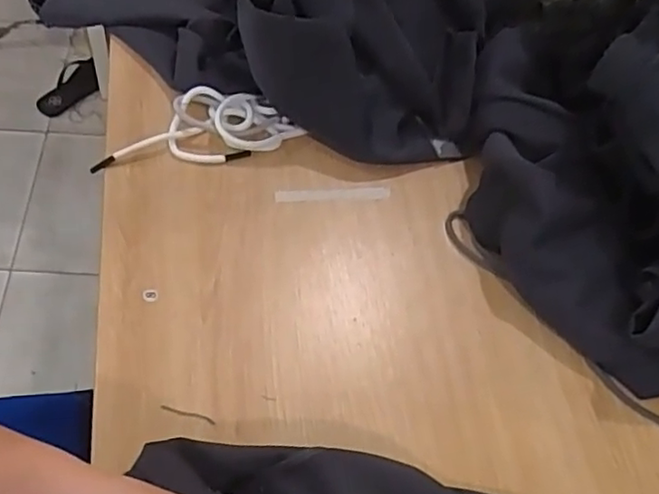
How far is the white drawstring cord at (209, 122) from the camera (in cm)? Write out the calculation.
Opposite edges: (116, 150), (303, 137)
Actual span ~ 16.2 cm
Span in the image = sqrt((303 - 116)**2 + (150 - 137)**2) = 187 px
Focal length ~ 620 px
Distance = focal length * actual span / span in the image = 620 * 16.2 / 187 = 53.7 cm
